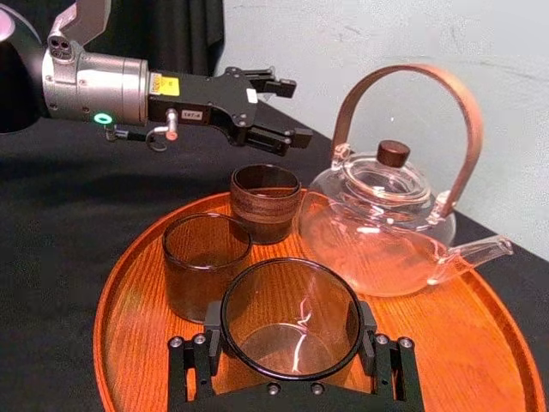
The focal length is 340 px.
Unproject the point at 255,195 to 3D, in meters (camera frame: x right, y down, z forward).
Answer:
(-0.020, -0.015, 0.322)

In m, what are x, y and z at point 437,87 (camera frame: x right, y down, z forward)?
(0.223, -0.172, 0.464)

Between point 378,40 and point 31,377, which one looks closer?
point 31,377

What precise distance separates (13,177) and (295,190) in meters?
0.358

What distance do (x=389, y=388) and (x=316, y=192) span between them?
20.2cm

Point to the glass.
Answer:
(292,331)

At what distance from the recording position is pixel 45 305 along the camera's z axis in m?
0.265

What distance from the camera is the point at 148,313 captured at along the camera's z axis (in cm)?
26.4

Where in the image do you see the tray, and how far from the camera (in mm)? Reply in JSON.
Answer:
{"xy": [129, 309], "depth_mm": 265}

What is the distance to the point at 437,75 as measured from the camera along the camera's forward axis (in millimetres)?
241

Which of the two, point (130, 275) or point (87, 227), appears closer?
point (130, 275)

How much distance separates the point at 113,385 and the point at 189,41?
36.03 inches

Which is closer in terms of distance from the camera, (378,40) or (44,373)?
(44,373)

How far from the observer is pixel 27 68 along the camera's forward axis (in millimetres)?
263

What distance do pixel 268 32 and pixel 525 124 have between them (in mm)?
560

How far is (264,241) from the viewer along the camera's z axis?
1.144 feet

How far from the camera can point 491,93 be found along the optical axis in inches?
16.16

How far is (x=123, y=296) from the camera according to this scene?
0.275 metres

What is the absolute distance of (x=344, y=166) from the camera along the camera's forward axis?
1.032 feet
